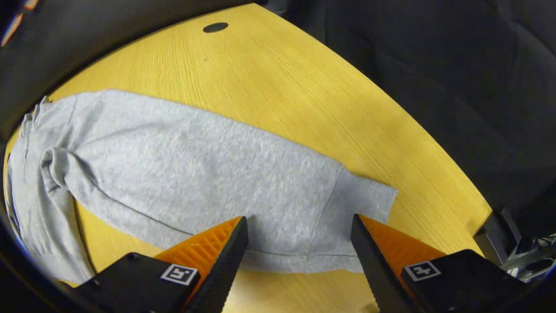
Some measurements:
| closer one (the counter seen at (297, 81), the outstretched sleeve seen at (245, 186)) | the outstretched sleeve |
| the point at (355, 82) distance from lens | 24.1 centimeters |
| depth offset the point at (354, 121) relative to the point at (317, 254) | 6.3 centimeters |
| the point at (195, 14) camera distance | 39.0 centimeters |
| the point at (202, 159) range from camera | 19.4 centimeters |
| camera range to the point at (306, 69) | 26.2 centimeters |
